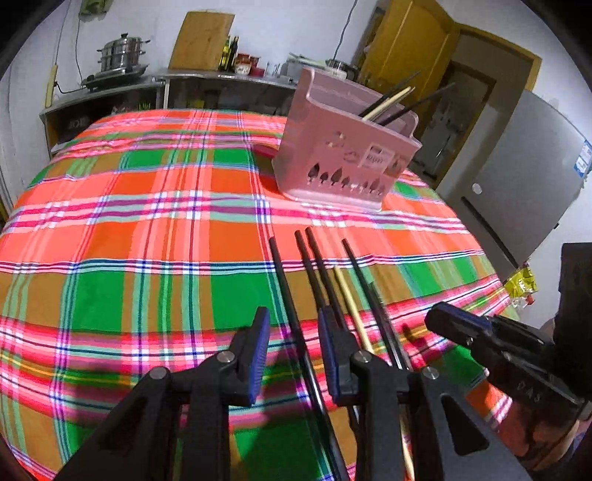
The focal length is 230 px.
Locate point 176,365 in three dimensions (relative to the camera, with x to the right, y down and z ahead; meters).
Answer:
(-0.067, 0.064, 0.108)

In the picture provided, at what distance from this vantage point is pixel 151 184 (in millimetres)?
192

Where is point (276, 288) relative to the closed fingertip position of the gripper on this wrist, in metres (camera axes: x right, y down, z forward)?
(-0.011, -0.010, 0.035)

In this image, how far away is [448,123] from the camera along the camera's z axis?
8.730 ft

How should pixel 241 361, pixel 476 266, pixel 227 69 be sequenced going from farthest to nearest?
pixel 227 69
pixel 476 266
pixel 241 361

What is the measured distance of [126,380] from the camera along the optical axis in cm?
8.9

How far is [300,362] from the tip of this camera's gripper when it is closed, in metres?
0.035

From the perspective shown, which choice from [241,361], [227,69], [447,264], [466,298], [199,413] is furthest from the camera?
[227,69]

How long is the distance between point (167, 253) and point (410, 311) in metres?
0.212

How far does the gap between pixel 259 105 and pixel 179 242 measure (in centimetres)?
150.2

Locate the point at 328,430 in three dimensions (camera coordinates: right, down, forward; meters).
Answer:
(0.021, 0.105, 0.104)

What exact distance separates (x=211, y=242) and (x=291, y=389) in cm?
12.2

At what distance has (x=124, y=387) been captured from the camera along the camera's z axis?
8.6 centimetres

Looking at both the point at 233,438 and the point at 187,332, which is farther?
the point at 187,332

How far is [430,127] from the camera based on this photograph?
2.672 meters

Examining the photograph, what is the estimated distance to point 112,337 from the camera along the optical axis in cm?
10.1

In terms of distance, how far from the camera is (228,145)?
276 mm

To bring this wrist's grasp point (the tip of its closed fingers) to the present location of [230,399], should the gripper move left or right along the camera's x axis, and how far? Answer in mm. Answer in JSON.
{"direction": "left", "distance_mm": 21}

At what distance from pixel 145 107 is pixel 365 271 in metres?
1.241

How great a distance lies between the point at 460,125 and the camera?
249.5 centimetres

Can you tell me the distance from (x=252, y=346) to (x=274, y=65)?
65.97 inches

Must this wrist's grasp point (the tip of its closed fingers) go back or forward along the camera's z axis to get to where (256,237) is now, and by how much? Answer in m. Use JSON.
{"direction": "forward", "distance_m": 0.060}

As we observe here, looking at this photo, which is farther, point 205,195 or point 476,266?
point 476,266

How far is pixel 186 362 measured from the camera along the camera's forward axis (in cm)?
11.1

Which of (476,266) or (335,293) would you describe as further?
(476,266)

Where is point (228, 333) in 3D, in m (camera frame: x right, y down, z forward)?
(-0.040, 0.049, 0.132)

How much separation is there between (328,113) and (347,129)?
27mm
